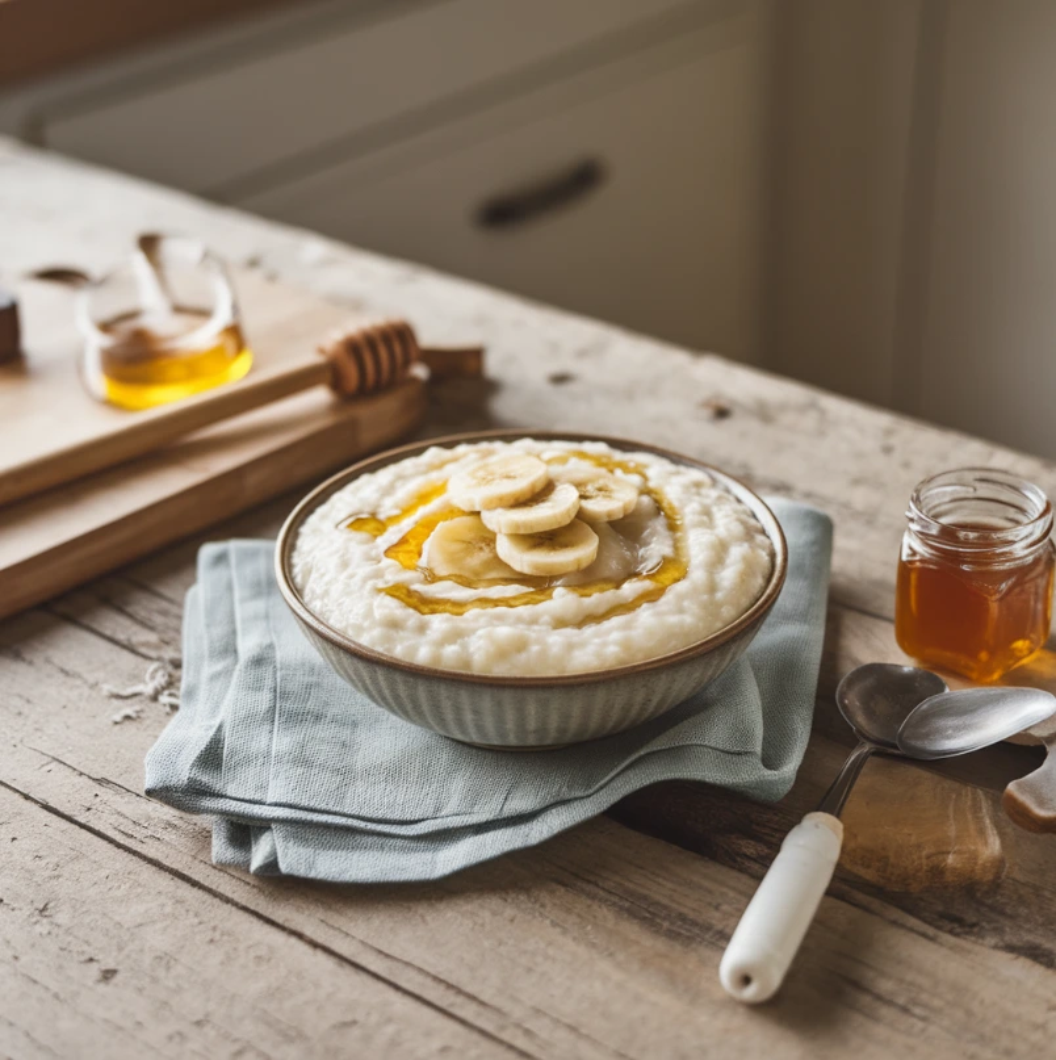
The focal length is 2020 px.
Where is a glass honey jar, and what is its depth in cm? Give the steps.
Position in the image: (162, 326)
Edge pixels: (89, 392), (225, 268)
Size in pixels = sqrt((225 - 89)^2 + (392 - 268)^2) = 184 px
True size ≈ 7.9 cm
Depth = focal length * true size / size in pixels = 2020 * 7.9 / 184 = 86.7 cm
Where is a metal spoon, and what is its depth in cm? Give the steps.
Position in the image: (818, 833)
Edge pixels: (737, 998), (902, 667)
Size in pixels = sqrt((902 - 737)^2 + (998 - 667)^2) = 370 px
True size ≈ 10.4 cm
Depth = focal length * true size / size in pixels = 2020 * 10.4 / 370 = 56.8 cm
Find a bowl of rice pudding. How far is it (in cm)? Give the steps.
Position in the image: (528, 582)
Edge pixels: (280, 582), (780, 582)
Size in pixels = 780 - 280 = 500 px
True size ≈ 15.5 cm
Depth = focal length * true size / size in pixels = 2020 * 15.5 / 500 = 62.6 cm
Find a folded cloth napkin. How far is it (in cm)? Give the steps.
Position in the image: (419, 779)
Edge pixels: (146, 763), (808, 711)
Size in pixels = sqrt((808 - 146)^2 + (763 - 711)^2) = 664 px
True size ≈ 20.8 cm
Depth = focal length * true size / size in pixels = 2020 * 20.8 / 664 = 63.3 cm
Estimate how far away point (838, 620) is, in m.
0.71
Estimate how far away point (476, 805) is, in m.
0.61
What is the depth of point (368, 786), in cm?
62.6
